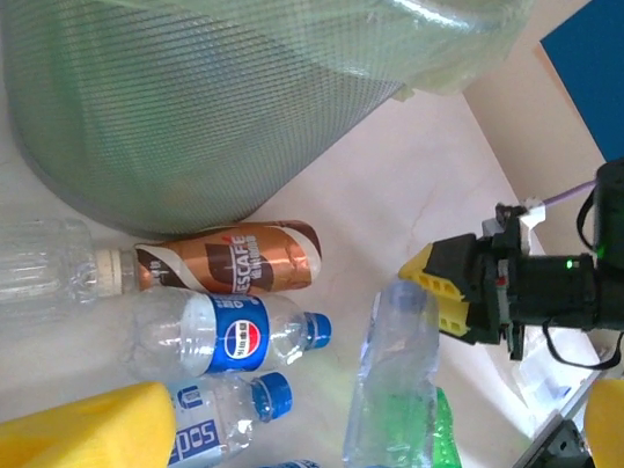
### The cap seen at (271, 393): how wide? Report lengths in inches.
1 in

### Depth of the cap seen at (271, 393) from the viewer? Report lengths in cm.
32 cm

